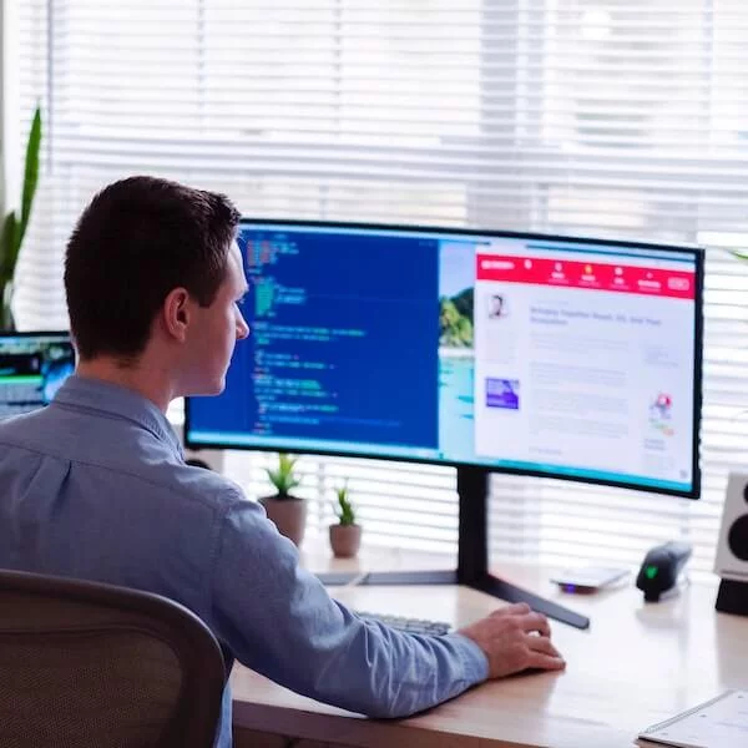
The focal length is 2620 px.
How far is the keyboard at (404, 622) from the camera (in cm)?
373.6
